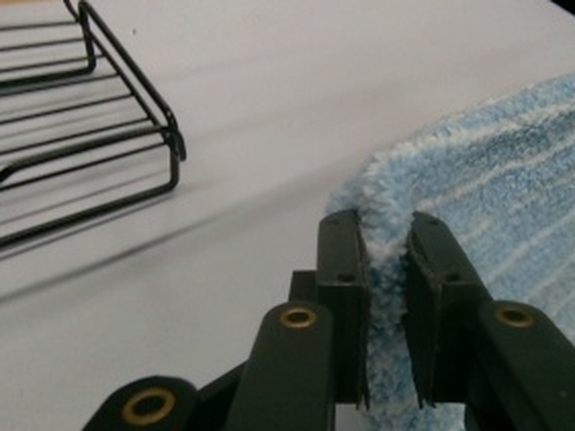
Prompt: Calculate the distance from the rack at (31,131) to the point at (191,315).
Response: 136 millimeters.

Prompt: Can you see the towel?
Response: Yep.

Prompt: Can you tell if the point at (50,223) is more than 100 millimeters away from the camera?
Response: Yep.

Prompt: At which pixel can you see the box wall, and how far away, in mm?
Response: Not in the image.

